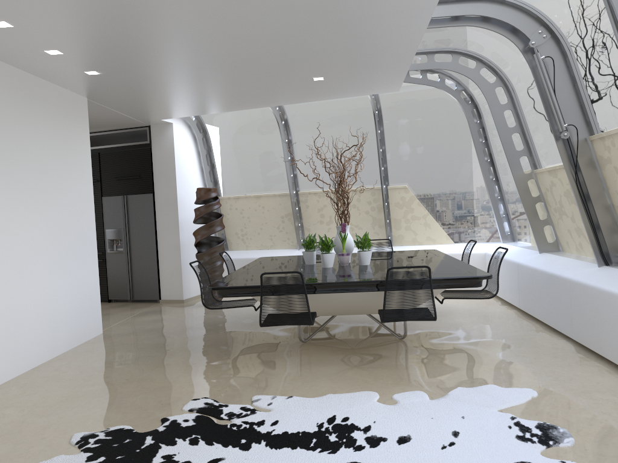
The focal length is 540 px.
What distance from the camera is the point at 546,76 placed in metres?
4.81

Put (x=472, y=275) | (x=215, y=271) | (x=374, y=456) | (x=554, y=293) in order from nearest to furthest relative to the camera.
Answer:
(x=374, y=456) → (x=472, y=275) → (x=554, y=293) → (x=215, y=271)

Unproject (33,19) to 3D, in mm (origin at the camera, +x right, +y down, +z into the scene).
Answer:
(-2039, -1570, 3961)

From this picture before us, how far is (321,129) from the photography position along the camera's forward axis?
877 centimetres

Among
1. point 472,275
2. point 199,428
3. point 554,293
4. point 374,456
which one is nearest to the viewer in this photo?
point 374,456

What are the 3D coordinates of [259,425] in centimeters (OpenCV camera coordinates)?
(-32, 126, 345)

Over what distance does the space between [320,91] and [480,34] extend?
2044mm

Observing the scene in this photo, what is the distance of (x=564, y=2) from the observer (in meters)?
4.39

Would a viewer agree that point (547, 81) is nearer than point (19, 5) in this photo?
No

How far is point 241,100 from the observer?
7157 mm

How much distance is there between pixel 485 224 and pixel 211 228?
4307 mm

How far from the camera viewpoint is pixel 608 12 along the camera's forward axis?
11.6 feet

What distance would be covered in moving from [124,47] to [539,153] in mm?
4644

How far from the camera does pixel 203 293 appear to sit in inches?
216

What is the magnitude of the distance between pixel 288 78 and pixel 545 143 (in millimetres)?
2985

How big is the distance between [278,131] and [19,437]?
6.42m

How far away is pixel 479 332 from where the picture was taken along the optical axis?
5.68 metres

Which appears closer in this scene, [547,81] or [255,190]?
[547,81]

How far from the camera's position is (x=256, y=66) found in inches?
218

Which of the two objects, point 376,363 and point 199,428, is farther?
point 376,363

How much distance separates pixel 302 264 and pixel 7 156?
3.21 meters

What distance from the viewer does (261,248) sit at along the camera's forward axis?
975 centimetres

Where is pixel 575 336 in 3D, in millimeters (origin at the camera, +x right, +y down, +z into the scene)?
(2465, 974, 4952)
